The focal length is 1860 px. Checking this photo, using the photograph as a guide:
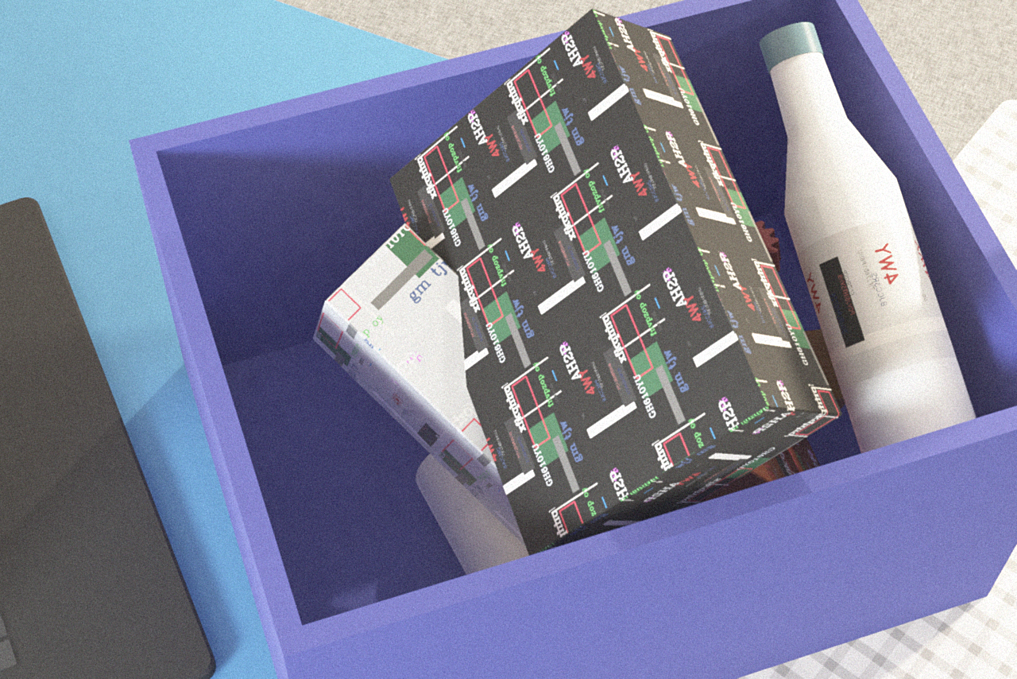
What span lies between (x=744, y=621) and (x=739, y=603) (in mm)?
27

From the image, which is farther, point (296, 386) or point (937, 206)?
point (296, 386)

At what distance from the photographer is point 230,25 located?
1292 mm

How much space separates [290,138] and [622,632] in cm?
31.1

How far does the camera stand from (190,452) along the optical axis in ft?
3.648

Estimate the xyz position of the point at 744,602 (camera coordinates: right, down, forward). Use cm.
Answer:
(12.0, 13.4, 94.5)

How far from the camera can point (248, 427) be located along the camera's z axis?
1.118 m

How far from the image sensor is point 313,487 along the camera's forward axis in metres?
1.097

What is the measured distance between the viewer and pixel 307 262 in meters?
1.081

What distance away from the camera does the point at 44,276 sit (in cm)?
116.3

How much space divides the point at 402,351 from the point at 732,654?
0.256m

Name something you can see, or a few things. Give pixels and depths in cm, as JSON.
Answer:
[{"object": "box", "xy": [611, 289], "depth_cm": 86.3}]

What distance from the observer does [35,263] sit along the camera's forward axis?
116.8 cm

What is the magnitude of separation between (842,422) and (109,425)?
0.441m

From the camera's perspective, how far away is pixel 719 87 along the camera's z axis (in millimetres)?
1075

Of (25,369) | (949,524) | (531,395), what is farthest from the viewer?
(25,369)

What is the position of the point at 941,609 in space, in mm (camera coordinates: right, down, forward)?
(247, 154, 1062)

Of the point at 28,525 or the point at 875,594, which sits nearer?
the point at 875,594
